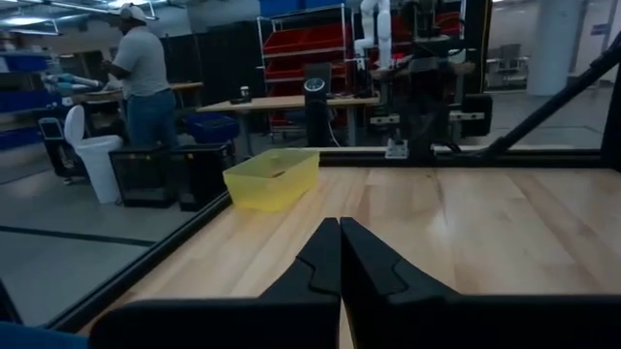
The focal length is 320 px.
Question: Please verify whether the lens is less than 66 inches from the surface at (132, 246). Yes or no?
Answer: No.

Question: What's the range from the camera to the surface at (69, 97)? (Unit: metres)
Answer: The camera is separated from the surface at (69, 97) by 3.310 metres.

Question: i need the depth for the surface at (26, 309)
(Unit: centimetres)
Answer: Seen from the camera, the surface at (26, 309) lies at a depth of 162.4 centimetres.

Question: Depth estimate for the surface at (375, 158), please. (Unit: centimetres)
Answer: The estimated depth of the surface at (375, 158) from the camera is 74.4 centimetres.

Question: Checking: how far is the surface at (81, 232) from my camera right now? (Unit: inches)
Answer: The depth of the surface at (81, 232) is 95.1 inches.

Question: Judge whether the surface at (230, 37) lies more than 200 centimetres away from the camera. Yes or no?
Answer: Yes.

